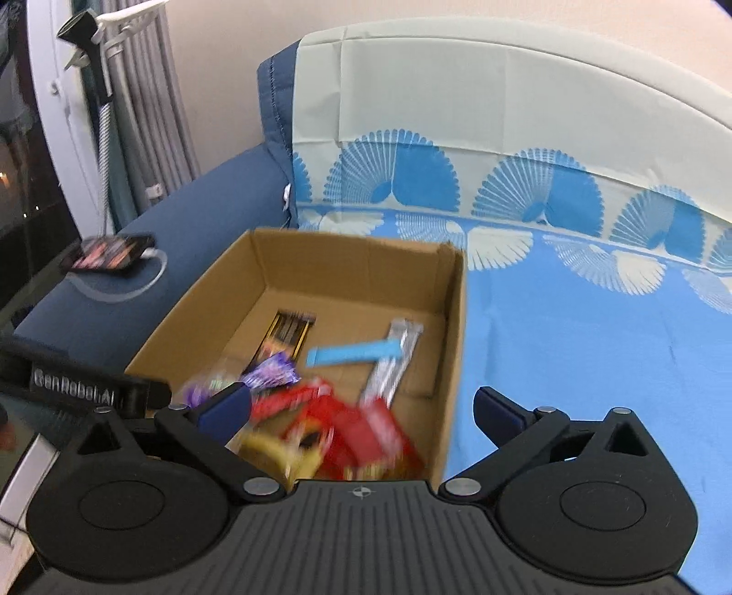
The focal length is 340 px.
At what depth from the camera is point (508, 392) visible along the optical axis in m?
0.372

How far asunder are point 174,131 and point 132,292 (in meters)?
0.785

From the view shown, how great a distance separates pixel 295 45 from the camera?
545 millimetres

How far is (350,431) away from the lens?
0.303 meters

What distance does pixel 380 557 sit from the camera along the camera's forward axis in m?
0.040

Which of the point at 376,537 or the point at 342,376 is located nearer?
the point at 376,537

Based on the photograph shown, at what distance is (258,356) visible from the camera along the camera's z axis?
36.7 centimetres

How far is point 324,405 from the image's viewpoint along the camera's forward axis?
13.14 inches

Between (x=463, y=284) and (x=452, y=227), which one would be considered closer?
(x=463, y=284)

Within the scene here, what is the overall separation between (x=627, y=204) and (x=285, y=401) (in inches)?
27.43

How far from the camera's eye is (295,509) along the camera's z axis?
50mm

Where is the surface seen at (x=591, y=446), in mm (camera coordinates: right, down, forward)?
(55, 34, 64)

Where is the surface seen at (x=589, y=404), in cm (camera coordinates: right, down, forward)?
(27.3, 11.9, 33.7)

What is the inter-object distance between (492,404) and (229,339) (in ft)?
1.241

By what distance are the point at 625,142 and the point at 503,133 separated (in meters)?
0.256

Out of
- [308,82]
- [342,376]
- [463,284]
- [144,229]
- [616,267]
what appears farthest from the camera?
[308,82]

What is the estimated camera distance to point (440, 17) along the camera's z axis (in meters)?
0.465
